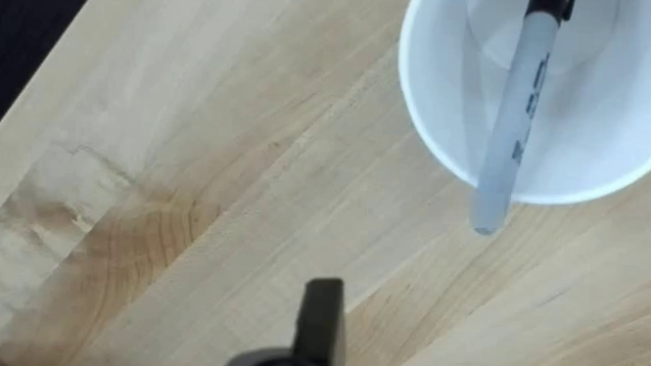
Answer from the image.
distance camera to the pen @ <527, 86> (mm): 229
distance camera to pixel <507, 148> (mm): 217
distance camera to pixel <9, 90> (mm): 1404
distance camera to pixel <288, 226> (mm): 374
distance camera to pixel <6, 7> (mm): 1341
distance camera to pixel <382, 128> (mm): 340
